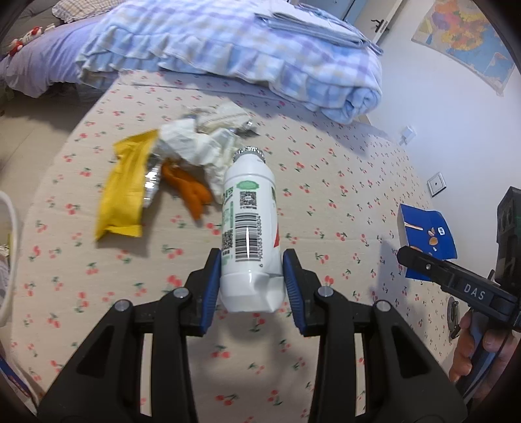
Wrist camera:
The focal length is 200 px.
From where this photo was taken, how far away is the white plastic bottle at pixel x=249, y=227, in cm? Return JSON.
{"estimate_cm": 10.9}
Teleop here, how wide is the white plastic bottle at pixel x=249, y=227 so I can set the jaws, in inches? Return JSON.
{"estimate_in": 1.3}
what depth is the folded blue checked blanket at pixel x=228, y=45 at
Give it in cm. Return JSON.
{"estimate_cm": 25.0}
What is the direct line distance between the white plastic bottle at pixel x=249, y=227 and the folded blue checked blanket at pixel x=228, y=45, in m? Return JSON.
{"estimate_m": 0.310}
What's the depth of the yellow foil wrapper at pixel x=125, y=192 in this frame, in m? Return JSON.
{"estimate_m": 0.138}
